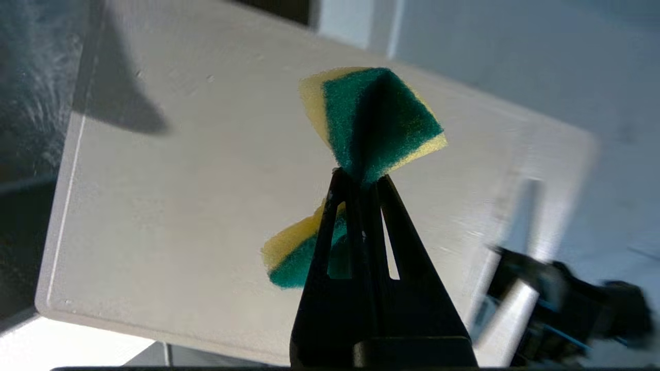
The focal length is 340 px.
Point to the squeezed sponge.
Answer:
(376, 118)

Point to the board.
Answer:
(180, 206)

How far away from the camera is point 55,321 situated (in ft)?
0.805
